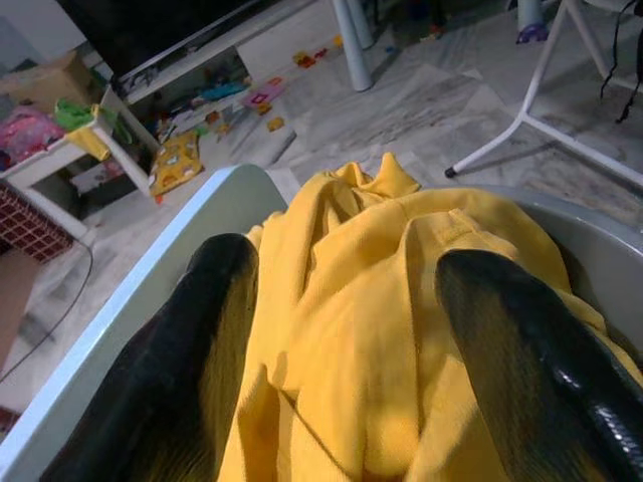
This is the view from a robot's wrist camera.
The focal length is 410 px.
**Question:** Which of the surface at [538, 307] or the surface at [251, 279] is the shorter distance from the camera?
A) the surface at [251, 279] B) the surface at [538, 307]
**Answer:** B

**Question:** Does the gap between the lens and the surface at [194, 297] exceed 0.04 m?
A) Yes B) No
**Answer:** A

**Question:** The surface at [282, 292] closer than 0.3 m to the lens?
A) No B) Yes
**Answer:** B

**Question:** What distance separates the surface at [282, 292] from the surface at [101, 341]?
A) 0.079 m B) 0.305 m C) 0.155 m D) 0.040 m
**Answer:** C

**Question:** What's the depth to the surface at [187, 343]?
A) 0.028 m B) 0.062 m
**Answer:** B

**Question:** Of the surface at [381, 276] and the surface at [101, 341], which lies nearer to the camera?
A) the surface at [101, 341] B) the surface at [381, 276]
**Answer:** B

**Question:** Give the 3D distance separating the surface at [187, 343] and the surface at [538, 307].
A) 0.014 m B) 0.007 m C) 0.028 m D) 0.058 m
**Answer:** D

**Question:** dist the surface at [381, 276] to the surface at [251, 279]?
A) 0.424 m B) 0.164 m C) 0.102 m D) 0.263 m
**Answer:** C

